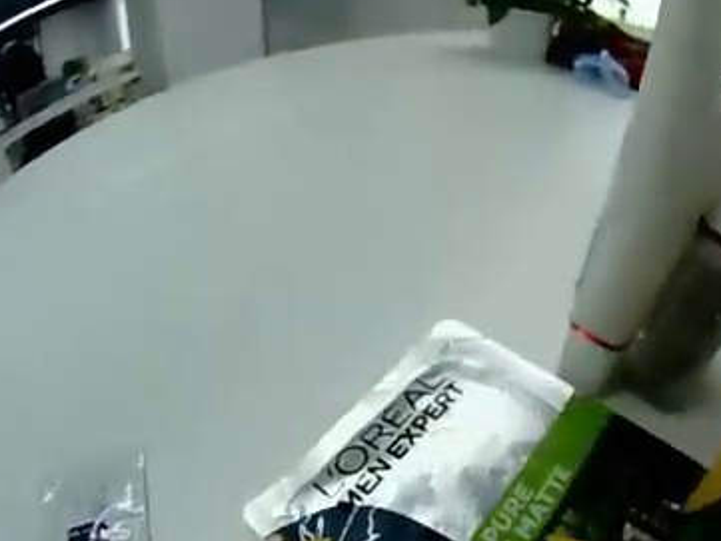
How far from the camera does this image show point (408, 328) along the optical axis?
0.608 ft

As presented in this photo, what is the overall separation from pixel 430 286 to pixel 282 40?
3.255m

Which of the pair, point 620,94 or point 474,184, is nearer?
point 474,184

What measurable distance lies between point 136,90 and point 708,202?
298.6 centimetres

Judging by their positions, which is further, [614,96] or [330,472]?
[614,96]

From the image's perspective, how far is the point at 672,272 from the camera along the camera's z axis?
0.107 m

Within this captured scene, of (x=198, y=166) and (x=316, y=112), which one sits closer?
(x=198, y=166)

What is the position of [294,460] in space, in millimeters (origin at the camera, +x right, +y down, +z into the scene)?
(-25, 66, 138)

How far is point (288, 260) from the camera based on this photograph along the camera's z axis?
23.6 centimetres

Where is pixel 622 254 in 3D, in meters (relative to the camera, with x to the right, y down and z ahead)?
(0.077, -0.008, 0.109)

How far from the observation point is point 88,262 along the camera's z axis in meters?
0.274

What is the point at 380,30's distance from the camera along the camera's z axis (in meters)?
2.457

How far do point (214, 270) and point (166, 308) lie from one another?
0.036 m

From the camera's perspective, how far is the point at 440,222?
0.254m

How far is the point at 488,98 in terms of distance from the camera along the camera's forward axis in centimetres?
51.2

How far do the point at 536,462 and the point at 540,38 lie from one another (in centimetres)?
93.6

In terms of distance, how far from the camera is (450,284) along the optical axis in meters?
0.207

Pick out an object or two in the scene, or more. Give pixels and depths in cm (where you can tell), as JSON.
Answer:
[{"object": "tall white tube", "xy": [664, 132], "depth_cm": 8.2}, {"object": "small clear sachet", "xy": [100, 532]}, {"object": "white table", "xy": [244, 214], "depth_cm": 28.7}]
